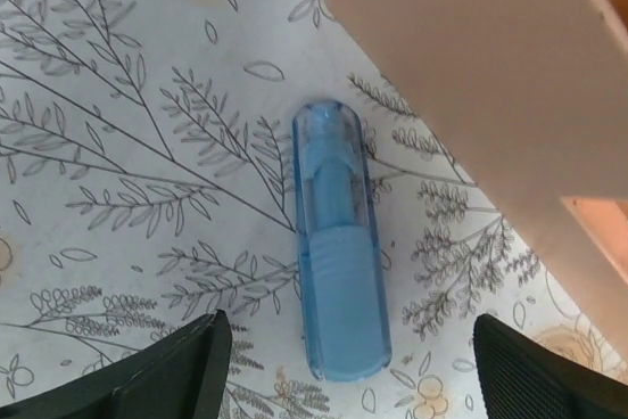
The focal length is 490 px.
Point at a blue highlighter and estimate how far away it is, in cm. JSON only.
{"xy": [338, 264], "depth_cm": 14.5}
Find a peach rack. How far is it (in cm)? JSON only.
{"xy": [509, 82], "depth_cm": 10.6}
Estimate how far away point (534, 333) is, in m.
0.182
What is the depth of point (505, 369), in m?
0.116
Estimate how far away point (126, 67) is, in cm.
13.6
